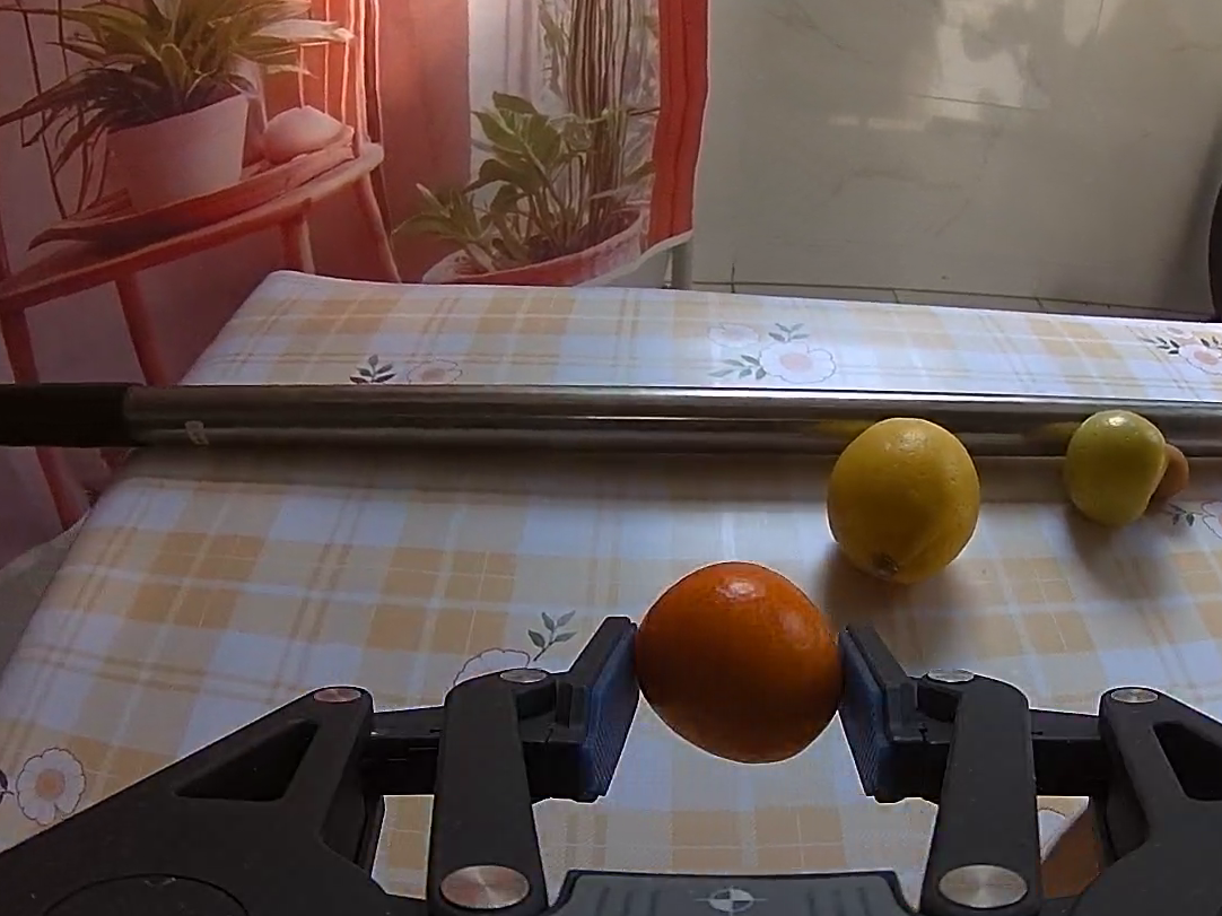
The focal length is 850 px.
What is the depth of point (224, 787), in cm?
7.2
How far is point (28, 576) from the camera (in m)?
0.613
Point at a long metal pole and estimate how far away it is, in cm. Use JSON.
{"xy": [368, 416], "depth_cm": 33.6}
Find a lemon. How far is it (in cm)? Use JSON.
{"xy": [902, 503], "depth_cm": 28.3}
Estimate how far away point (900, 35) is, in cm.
126.8
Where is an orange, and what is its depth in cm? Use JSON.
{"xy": [739, 665], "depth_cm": 12.9}
